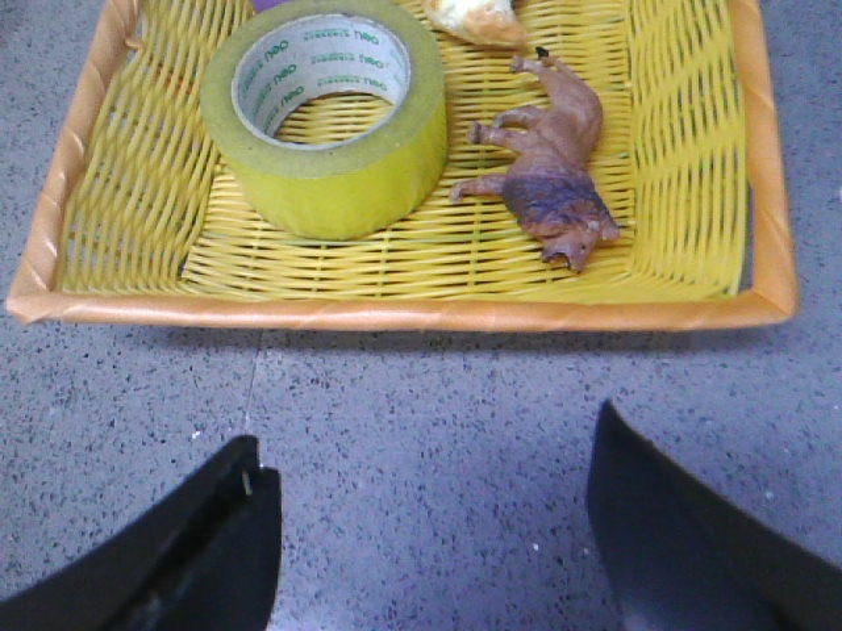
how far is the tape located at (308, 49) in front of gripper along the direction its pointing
25.1 cm in the pointing direction.
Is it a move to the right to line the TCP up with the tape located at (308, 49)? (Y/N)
N
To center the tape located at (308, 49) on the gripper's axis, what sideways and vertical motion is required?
You'd move 5.9 cm to the left and 7.4 cm up.
